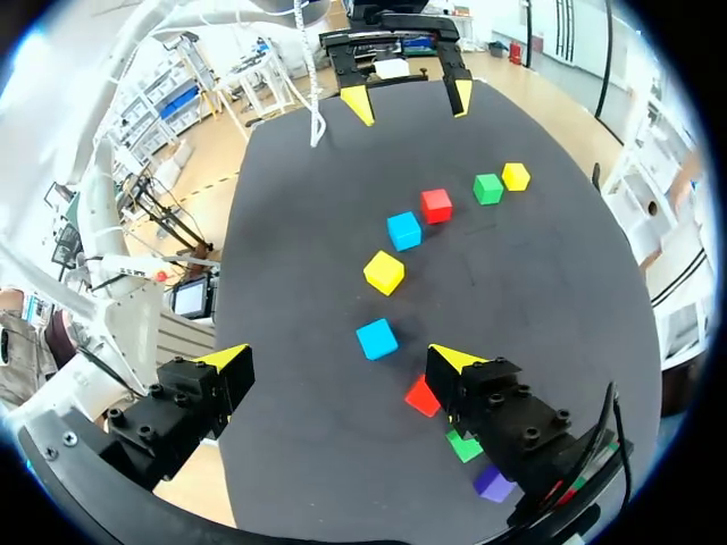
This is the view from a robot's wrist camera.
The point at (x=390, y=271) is 0.030m above the work surface.
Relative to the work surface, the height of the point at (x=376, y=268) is 0.030m.
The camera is 0.249m above the work surface.
